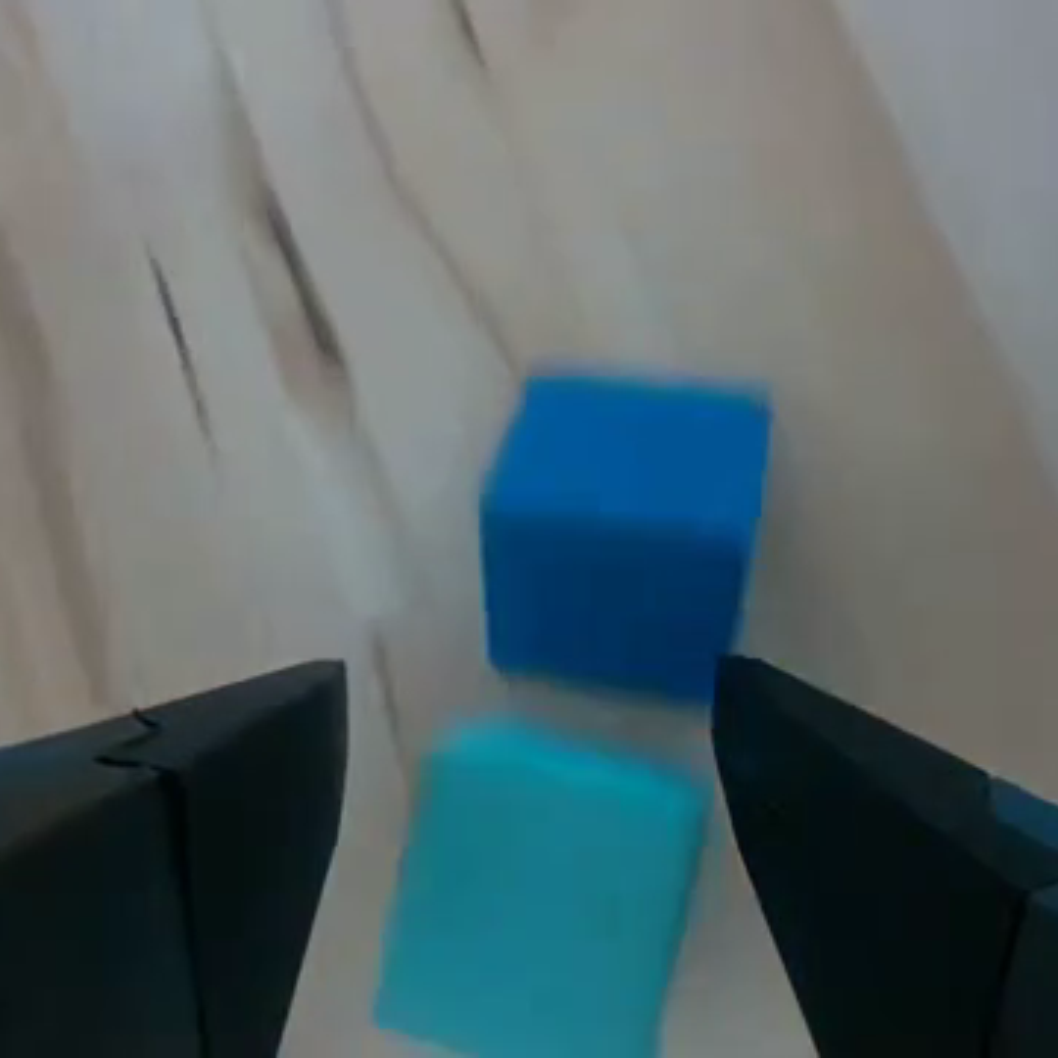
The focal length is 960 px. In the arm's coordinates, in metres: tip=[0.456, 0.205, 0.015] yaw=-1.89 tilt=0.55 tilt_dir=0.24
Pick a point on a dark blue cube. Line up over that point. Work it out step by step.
Dark blue cube: pixel (624, 530)
Spot straight below the gripper: (555, 696)
Offset right in the picture ≈ 0.012 m
Offset up in the picture ≈ 0.019 m
Picture right, in the arm's axes = (cos(yaw), sin(yaw)) = (cos(-1.89), sin(-1.89)) = (-0.314, -0.949)
Picture up, in the arm's axes = (-sin(yaw), cos(yaw)) = (0.949, -0.314)
Move = offset right × picture right + offset up × picture up = 0.012 × (-0.314, -0.949) + 0.019 × (0.949, -0.314) = (0.014, -0.017) m
New position = tip + move = (0.456, 0.205) + (0.014, -0.017) = (0.470, 0.188) m
Distance to move = √(0.014² + (-0.017)²) = 0.022 m
Already lined up (within 0.02 m)? 0.022 ≥ 0.02, so no
